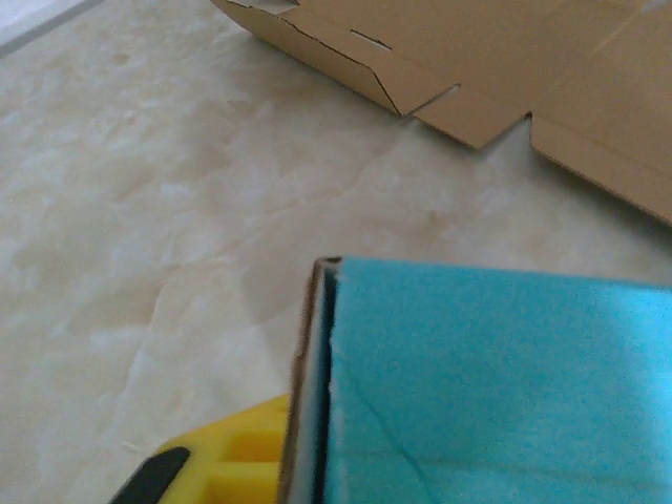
pixel (148, 301) vs pixel (587, 110) closest: pixel (148, 301)
distance from camera to pixel (18, 442): 15.9 centimeters
range pixel (110, 144) to pixel (587, 110): 28.5 centimeters
pixel (341, 181) depth value: 22.2 centimeters
